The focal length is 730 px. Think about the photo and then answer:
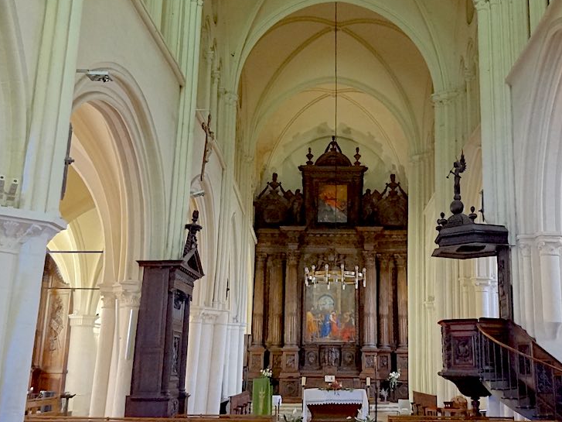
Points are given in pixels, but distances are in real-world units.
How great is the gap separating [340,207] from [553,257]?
17.7 m

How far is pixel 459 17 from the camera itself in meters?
19.2

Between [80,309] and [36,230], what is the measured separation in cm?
1935

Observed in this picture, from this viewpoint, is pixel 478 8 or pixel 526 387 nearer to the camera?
pixel 526 387

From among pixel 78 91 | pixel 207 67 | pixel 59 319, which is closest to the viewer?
pixel 78 91

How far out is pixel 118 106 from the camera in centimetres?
1098

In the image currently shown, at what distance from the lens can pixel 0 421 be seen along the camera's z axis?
703 cm

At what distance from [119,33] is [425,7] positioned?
1149 cm

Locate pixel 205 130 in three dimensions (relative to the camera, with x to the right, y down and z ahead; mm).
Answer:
(-1696, -1821, 16498)

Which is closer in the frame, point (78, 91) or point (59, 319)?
point (78, 91)

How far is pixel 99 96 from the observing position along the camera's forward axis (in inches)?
402

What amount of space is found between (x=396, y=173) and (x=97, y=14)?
870 inches

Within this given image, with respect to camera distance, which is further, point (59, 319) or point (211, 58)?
point (59, 319)

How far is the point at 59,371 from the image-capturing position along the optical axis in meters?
26.7

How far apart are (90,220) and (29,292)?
18.2 m

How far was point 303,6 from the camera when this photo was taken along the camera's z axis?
67.1 feet

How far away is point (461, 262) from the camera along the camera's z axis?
18.3 metres

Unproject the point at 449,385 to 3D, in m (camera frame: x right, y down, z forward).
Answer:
(4.24, 4.35, 18.29)

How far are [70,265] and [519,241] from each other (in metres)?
17.7

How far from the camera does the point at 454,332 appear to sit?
38.6ft

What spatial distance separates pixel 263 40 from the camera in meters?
23.6

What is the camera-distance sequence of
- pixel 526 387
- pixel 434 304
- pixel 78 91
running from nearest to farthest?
pixel 78 91 → pixel 526 387 → pixel 434 304

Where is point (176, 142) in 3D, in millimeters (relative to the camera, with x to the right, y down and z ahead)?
(-1952, -1288, 13813)
